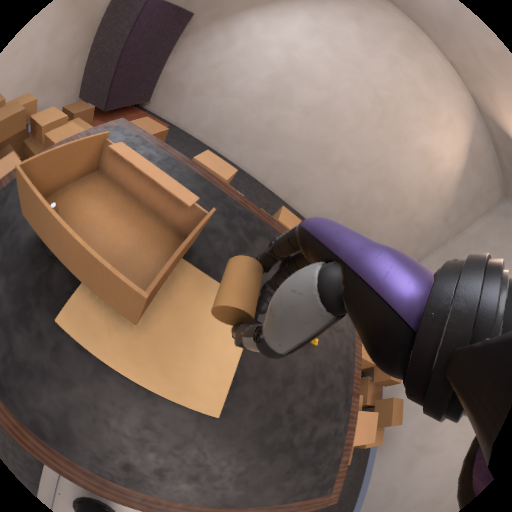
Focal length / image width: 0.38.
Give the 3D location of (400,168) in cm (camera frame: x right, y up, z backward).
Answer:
(172.5, 104.5, -174.2)

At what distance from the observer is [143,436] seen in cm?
20.9

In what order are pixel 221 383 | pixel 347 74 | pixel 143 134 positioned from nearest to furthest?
pixel 221 383, pixel 143 134, pixel 347 74

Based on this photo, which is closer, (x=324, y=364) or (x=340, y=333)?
(x=324, y=364)

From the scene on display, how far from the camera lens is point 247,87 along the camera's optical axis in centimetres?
163.3

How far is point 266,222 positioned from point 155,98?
8.954 ft

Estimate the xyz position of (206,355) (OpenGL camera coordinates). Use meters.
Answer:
(-0.104, -0.209, -0.369)

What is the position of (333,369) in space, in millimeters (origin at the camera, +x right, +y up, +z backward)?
(260, -381, -550)

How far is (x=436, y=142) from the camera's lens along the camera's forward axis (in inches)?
52.09

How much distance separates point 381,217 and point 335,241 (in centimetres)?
272.6

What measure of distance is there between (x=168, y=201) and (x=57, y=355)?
1.387ft

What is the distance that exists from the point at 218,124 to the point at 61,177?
2.265m

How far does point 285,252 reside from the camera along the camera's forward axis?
25.8 centimetres

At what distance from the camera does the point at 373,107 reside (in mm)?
1407

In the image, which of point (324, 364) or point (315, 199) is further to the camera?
point (315, 199)

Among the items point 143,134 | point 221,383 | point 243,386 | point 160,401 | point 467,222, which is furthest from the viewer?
point 467,222

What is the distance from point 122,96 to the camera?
1.343 m

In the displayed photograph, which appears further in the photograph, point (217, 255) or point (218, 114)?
point (218, 114)

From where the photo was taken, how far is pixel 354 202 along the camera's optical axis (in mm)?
2255

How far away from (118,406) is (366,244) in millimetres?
438

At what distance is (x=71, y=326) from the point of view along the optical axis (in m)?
0.234

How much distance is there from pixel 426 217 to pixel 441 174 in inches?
26.17

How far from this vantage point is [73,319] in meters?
0.242
